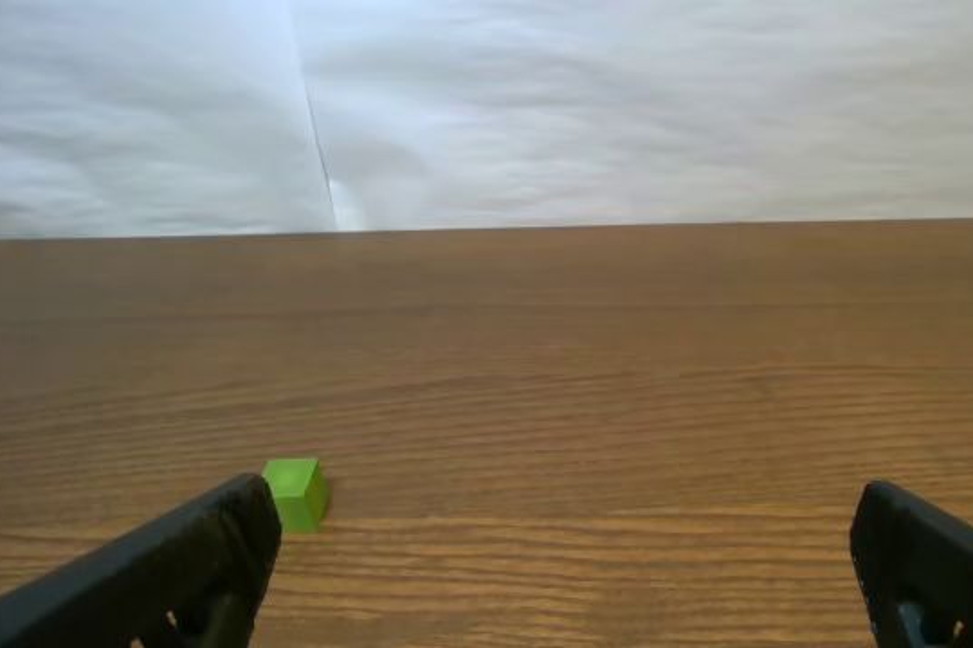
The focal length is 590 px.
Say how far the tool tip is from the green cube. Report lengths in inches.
9.5 inches
